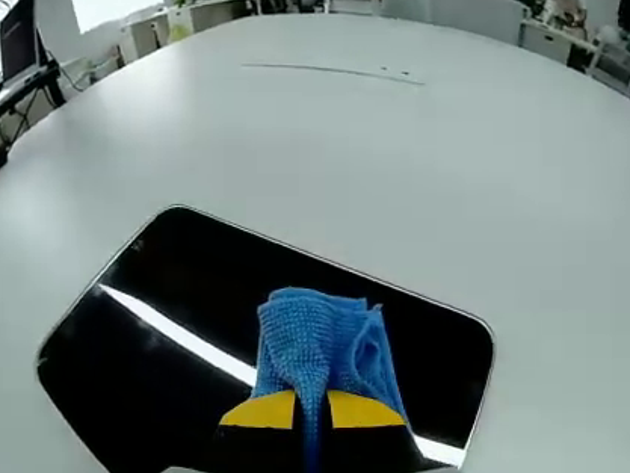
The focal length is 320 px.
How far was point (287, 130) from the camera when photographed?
28.7 centimetres

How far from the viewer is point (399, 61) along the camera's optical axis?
0.446 metres

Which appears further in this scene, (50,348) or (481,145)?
(481,145)

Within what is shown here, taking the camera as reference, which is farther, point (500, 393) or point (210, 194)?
point (210, 194)

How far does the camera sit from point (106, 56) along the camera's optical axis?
3402mm

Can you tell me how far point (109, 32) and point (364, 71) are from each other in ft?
16.646

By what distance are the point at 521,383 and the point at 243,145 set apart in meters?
0.274

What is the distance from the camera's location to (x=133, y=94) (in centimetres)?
45.3

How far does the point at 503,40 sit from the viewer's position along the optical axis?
703 millimetres

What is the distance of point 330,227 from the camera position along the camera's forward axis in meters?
0.197

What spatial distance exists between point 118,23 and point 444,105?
5280mm

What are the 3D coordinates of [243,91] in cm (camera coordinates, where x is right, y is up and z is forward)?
(-9.0, 19.2, 37.8)

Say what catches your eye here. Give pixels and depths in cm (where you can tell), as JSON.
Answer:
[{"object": "cloth", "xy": [319, 345], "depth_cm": 10.7}, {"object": "glass", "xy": [171, 322]}]

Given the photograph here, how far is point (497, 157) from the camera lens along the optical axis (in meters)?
0.248

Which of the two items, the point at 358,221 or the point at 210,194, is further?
the point at 210,194

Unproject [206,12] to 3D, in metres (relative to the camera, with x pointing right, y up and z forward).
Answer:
(-1.226, 2.671, 2.900)

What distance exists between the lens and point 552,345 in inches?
5.10

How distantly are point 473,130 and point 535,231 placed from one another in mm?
142
